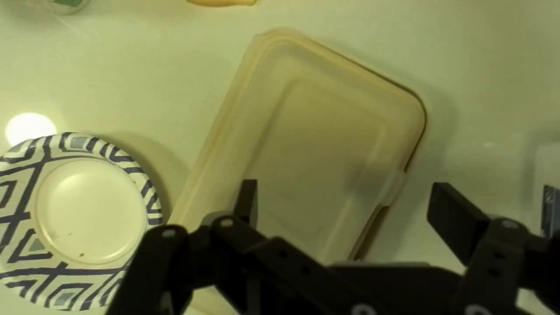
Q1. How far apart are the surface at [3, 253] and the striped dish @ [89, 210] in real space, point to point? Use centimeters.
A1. Best guess: 7.0 centimeters.

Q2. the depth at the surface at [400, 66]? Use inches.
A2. The surface at [400, 66] sits about 11.5 inches away.

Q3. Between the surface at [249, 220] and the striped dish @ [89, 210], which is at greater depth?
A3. The striped dish @ [89, 210] lies farther out.

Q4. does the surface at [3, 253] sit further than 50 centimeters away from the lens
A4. no

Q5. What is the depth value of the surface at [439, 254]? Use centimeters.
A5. I'd estimate 31.3 centimeters.

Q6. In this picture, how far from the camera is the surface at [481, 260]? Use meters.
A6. Roughly 0.089 meters.

